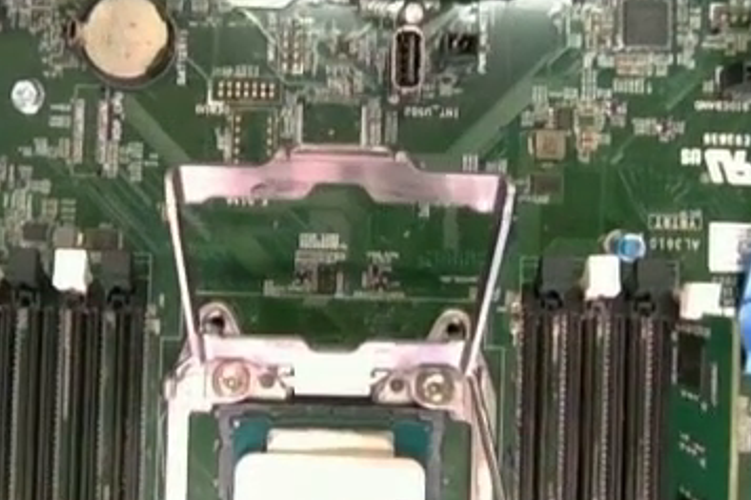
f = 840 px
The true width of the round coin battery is 23 millimetres.
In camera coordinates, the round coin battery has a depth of 192 millimetres.
